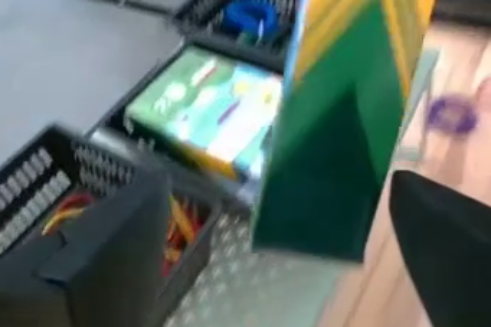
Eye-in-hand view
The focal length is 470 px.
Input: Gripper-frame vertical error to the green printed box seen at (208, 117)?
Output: 0.050 m down
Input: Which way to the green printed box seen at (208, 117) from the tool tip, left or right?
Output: left
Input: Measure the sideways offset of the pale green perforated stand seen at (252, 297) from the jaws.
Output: 0.004 m to the left
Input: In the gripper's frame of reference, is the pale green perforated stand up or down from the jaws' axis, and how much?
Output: 0.141 m down
